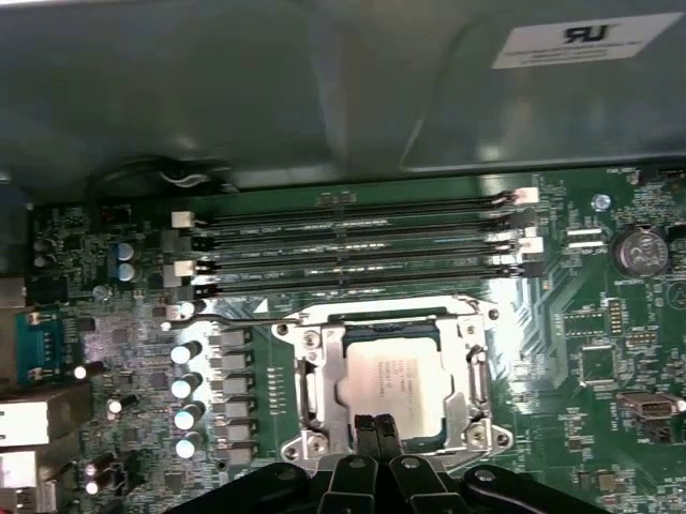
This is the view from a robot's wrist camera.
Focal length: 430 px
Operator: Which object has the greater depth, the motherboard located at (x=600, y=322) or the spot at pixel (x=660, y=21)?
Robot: Probably the motherboard located at (x=600, y=322).
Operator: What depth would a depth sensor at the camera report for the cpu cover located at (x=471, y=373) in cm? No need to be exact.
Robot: I'd say 18 centimeters.
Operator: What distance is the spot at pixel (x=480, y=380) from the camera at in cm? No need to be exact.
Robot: Close to 18 centimeters.
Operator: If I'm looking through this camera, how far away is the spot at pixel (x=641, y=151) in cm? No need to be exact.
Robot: 18 centimeters or so.
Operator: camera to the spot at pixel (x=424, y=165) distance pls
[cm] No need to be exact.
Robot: Depth: 18 centimeters.
